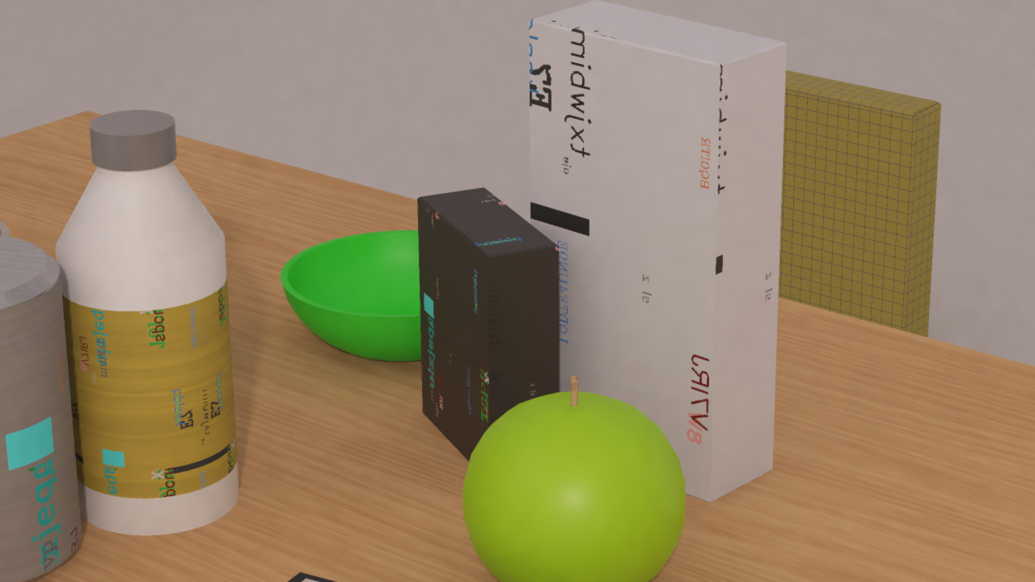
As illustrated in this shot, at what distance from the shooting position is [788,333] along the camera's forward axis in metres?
1.066

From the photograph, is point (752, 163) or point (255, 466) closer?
point (752, 163)

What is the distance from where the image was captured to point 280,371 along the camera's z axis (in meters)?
1.033

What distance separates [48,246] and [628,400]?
36.8 centimetres

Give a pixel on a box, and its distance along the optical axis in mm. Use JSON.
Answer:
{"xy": [483, 313], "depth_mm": 907}

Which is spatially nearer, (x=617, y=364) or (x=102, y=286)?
(x=102, y=286)

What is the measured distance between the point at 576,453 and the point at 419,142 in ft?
8.835

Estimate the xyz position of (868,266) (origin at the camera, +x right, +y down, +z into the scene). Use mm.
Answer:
(381, -27, 2675)

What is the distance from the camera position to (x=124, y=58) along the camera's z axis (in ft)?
12.766

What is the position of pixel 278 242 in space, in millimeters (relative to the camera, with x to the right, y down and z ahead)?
(-114, -23, 1177)

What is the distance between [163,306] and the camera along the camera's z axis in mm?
864

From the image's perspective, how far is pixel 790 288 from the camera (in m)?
2.751

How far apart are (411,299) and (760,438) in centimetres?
21.9

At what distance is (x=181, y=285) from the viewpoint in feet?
2.836

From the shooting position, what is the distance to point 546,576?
81.2 centimetres

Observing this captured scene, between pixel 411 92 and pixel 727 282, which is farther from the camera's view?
pixel 411 92

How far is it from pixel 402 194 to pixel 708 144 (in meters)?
2.424

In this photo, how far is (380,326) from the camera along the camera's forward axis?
100.6cm
